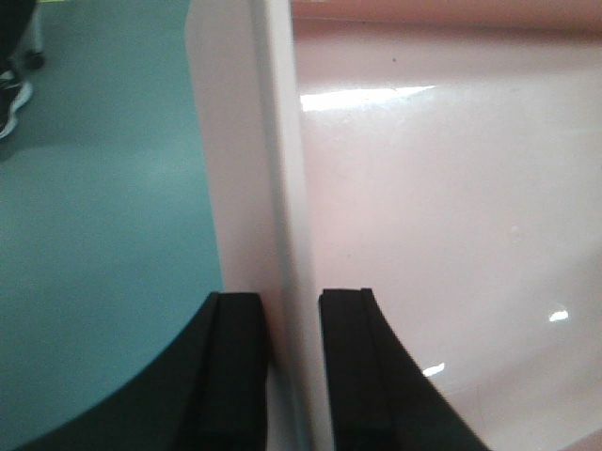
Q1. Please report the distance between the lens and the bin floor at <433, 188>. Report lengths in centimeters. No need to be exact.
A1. Somewhere near 24 centimetres.

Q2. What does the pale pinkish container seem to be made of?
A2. It seems to be made of smooth, shiny plastic.

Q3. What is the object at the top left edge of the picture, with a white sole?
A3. Part of a dark shoe

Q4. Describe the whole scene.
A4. Two black gripper fingers reach in from the bottom, on either side of the wall of a pale pinkish container. The inside of the container is shiny and looks empty, and a plain blue-green floor is visible to the left. Part of a shoe shows near the top left corner.

